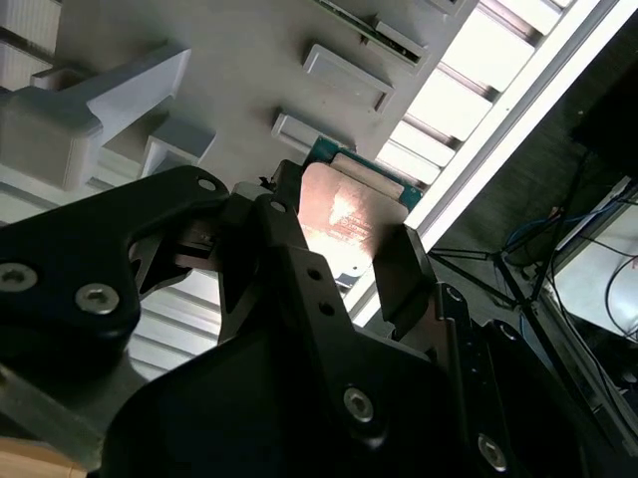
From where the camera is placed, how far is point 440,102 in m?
0.267

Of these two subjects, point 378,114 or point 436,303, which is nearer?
point 436,303

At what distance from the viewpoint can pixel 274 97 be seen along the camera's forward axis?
10.31 inches

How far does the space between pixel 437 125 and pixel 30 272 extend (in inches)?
10.43

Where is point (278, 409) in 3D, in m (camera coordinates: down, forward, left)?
(0.028, 0.064, 0.006)

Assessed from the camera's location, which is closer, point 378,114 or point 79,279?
point 79,279

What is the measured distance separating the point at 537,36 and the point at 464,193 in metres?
0.113

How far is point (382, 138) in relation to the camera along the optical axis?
27.6 cm

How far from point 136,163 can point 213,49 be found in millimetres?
109

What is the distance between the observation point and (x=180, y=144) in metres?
0.247

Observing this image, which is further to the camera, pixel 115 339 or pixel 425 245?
pixel 425 245

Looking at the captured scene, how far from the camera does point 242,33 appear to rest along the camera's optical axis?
24.1 centimetres

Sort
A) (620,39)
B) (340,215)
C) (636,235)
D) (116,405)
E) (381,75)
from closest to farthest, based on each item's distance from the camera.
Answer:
(116,405)
(340,215)
(381,75)
(620,39)
(636,235)

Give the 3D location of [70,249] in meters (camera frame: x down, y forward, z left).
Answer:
(0.002, 0.069, 0.044)

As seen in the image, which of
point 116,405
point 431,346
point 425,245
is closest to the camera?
point 116,405

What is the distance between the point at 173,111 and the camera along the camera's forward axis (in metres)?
0.269

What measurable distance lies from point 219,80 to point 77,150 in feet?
0.458

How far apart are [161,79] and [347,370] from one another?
0.712ft

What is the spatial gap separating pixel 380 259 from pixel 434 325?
5.2cm

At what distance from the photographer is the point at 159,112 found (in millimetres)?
270

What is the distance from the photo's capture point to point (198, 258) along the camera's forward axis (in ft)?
0.361

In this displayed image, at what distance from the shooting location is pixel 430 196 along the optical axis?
0.310 metres

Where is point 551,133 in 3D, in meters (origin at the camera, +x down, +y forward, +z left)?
(-0.292, 1.110, -0.664)
